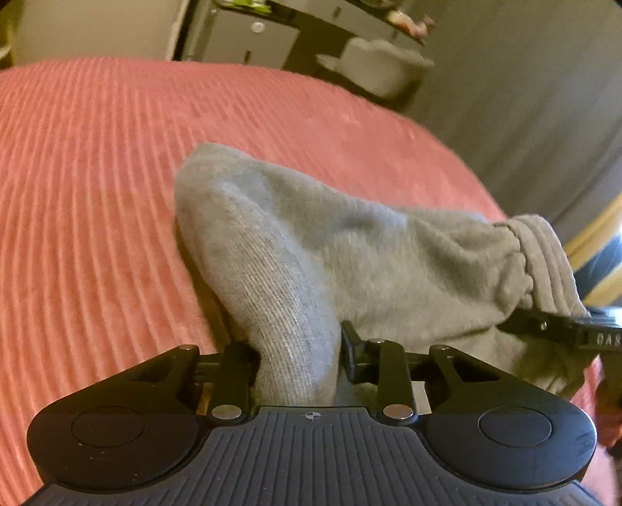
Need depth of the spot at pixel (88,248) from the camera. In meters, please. Roughly 0.147 m.
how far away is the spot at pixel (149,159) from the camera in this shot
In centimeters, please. Roughly 21.1 cm.
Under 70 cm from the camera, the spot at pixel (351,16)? No.
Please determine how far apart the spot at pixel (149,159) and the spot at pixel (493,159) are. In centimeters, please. Roughly 145.2 cm.
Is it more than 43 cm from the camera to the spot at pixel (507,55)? Yes.
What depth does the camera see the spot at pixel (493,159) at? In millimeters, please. Roughly 1167 mm.
